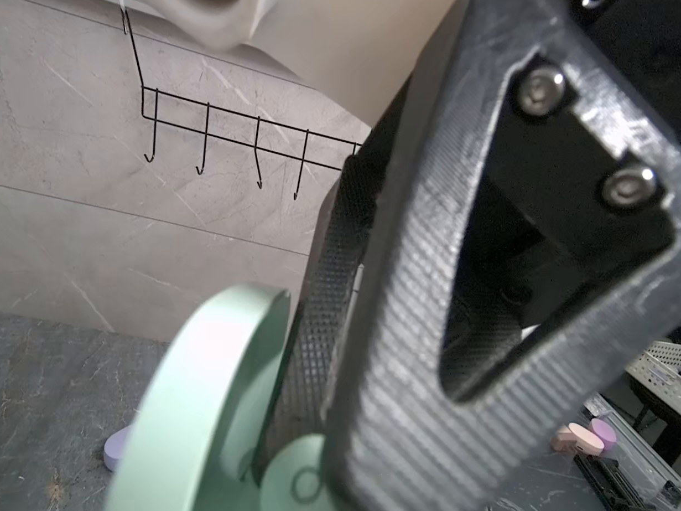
Which sits further from the lens, the spot at pixel (112, 401) or the spot at pixel (659, 138)? spot at pixel (112, 401)
Along the viewing direction, how far away is the spot at pixel (327, 241)? Answer in mm. Leave out the unit. 87
What is the distance between the camera and the spot at pixel (255, 132)? Answer in mm. Leave out the unit. 588
Could you work out the distance between the spot at pixel (44, 176) and the spot at pixel (0, 263)? Answer in mm. Leave out the unit. 173
